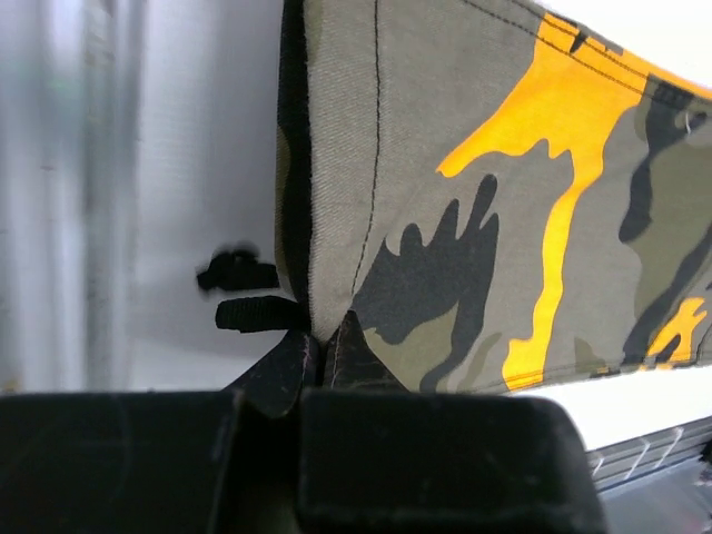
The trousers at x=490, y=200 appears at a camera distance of 20.3 cm.
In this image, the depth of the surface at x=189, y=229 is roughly 16.6 cm.
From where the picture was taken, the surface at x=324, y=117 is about 12.8 cm away.
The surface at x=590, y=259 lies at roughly 26.7 cm from the camera.
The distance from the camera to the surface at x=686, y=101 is 23.5 cm.
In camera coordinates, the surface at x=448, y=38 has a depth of 15.4 cm.
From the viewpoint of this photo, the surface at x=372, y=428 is 3.2 cm away.
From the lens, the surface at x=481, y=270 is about 22.2 cm away.
